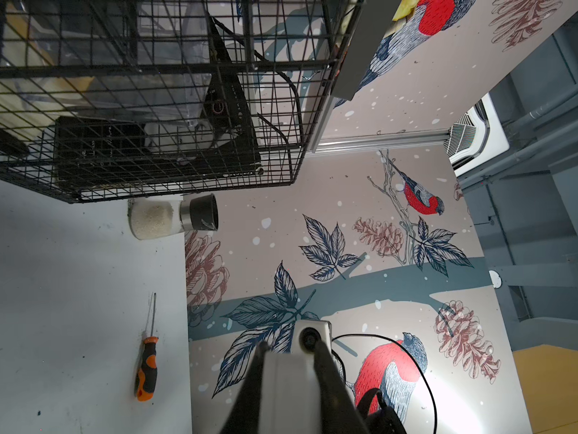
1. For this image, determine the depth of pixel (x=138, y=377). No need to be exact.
Around 37 cm.
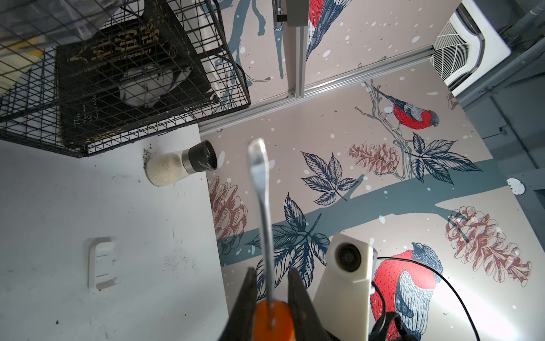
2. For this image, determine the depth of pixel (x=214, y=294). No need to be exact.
Around 52 cm.
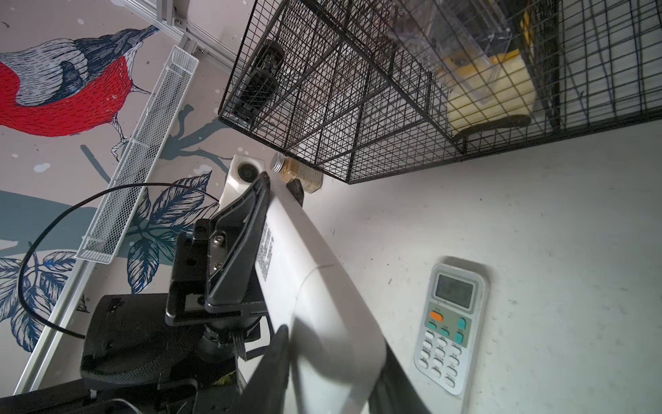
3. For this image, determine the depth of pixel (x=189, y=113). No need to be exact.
Around 61 cm.
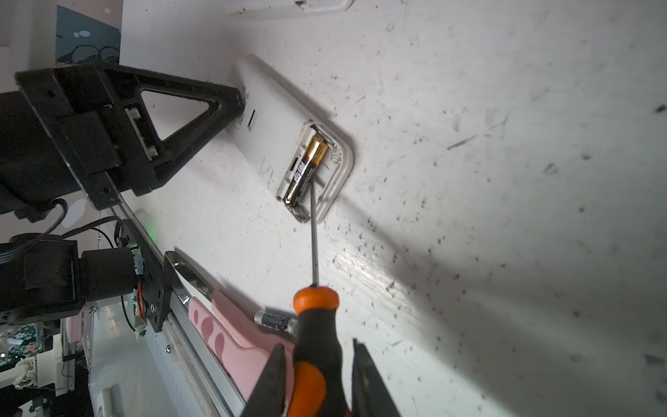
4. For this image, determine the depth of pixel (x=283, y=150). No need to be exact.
Around 15 cm.
